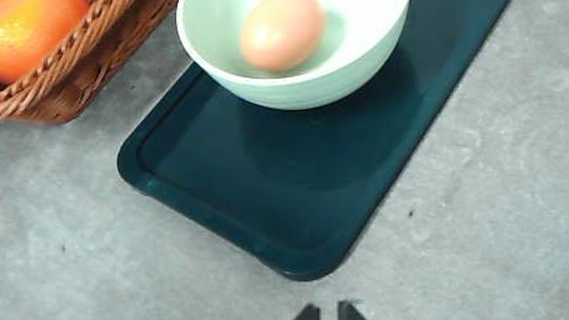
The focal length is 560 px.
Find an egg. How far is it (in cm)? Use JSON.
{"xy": [284, 28], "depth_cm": 32.7}
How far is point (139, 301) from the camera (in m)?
0.309
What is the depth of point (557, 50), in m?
0.336
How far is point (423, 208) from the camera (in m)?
0.304
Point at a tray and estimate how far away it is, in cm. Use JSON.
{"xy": [287, 184], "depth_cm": 32.2}
